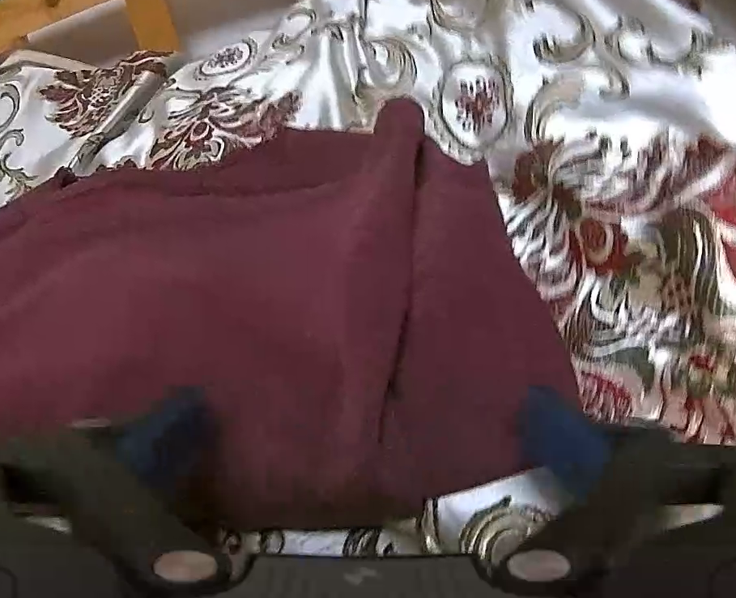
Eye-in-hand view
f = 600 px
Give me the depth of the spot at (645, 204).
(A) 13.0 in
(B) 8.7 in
B
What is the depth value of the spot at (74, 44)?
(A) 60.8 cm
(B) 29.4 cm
A
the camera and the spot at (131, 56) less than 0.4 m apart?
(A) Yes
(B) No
B
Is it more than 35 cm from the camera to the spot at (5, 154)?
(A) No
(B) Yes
B
